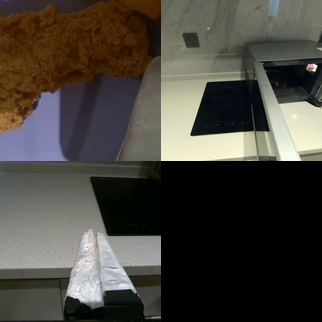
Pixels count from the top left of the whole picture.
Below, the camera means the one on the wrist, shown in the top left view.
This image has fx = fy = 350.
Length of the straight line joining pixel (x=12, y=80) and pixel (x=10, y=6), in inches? 1.5
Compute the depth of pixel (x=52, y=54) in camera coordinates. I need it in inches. 5.4
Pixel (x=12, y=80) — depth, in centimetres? 14.1
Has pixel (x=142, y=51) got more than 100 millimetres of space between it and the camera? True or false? true
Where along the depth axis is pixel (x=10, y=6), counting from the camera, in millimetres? 160
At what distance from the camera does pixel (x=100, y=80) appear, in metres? 0.150
